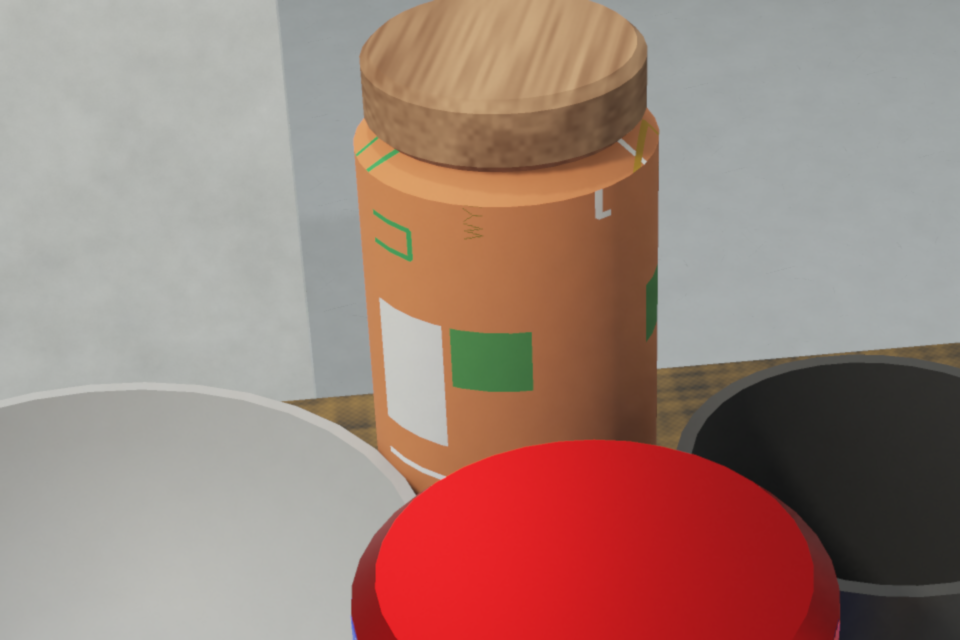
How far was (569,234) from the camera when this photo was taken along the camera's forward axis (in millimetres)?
380

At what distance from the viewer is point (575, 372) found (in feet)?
1.30

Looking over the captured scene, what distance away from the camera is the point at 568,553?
1.001 feet

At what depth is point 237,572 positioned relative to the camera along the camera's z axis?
452mm

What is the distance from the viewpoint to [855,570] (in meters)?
0.43

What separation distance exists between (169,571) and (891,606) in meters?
0.18

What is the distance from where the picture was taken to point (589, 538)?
0.31 metres

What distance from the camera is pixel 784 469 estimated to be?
41.4cm

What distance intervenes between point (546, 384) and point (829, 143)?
2347mm

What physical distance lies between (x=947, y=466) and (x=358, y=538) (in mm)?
125

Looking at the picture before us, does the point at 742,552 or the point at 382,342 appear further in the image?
the point at 382,342

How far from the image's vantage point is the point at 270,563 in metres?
0.45

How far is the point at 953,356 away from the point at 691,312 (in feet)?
5.85

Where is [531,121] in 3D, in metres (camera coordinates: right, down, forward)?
(0.009, -0.037, 0.369)

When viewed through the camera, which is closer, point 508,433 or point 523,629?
point 523,629

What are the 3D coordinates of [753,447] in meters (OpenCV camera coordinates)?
(0.056, 0.026, 0.406)

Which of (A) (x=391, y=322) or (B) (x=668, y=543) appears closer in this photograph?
(B) (x=668, y=543)

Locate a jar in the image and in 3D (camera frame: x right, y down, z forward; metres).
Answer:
[507, 230], at (0.005, -0.017, 0.377)
